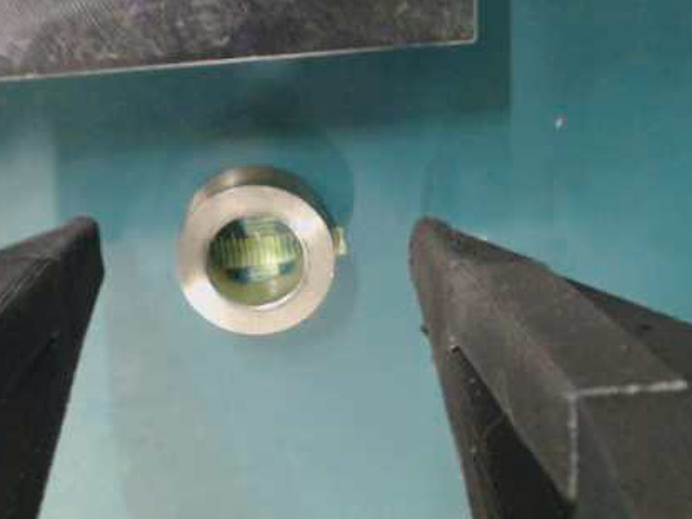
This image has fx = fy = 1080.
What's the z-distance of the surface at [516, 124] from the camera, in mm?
Its depth is about 172 millimeters.
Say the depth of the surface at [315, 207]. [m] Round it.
About 0.17 meters from the camera.
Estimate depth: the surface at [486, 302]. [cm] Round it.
Depth: 12 centimeters.
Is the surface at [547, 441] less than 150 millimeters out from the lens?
yes
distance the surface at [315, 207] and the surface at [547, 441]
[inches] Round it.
Best guess: 3 inches.
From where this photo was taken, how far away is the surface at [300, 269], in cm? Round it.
About 18 centimeters.
